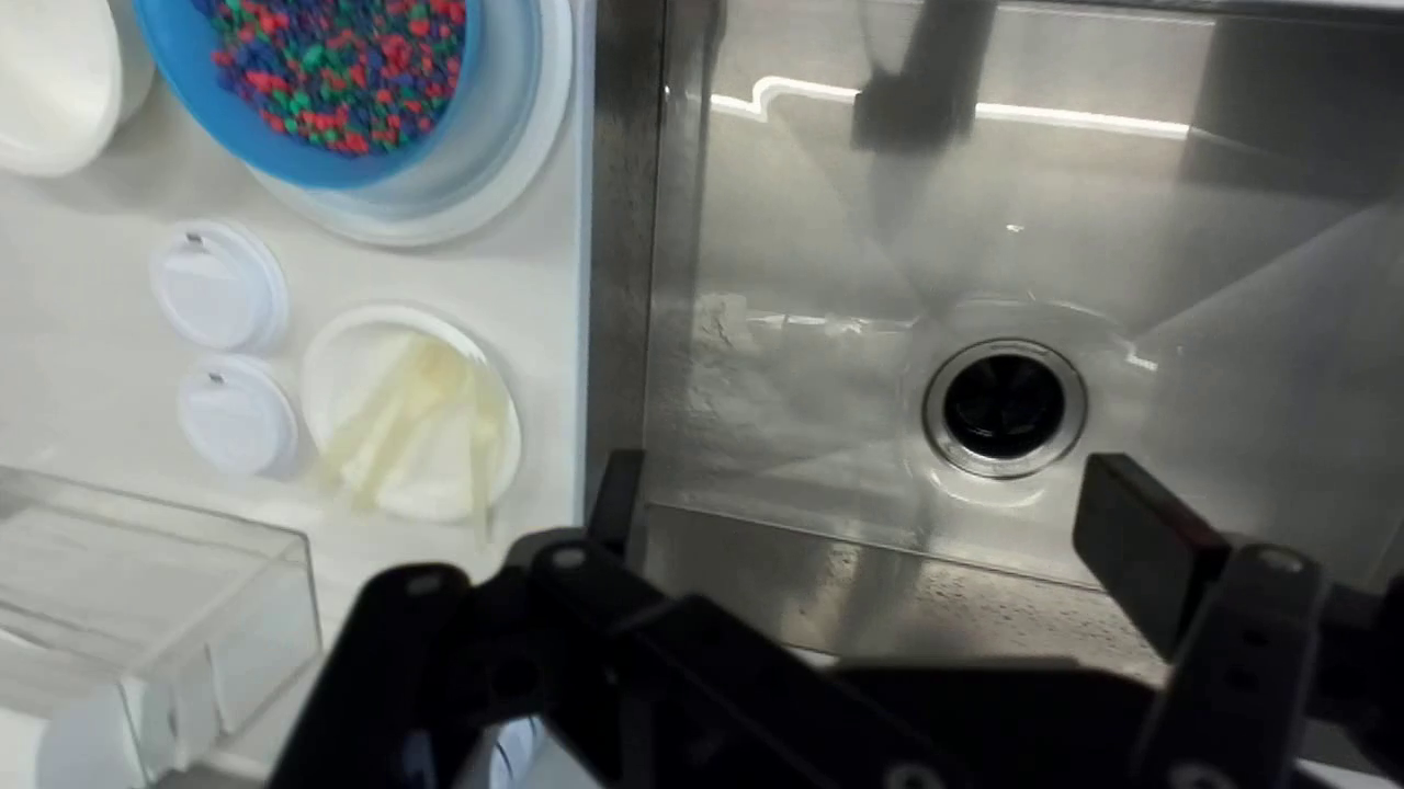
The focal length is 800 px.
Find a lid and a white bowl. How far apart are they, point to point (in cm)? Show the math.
Lid: pixel (216, 275), depth ≈ 49.7 cm
White bowl: pixel (75, 58), depth ≈ 46.4 cm
Difference in the image plane ≈ 13.5 cm
Depth difference = 49.7 - 46.4 = 3.3 cm
Total distance = √(difference in the image plane² + depth difference²) = √(13.5² + 3.3²) = 13.9 cm
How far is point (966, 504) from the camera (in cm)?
65.6
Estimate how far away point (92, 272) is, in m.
0.54
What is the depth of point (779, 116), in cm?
57.4
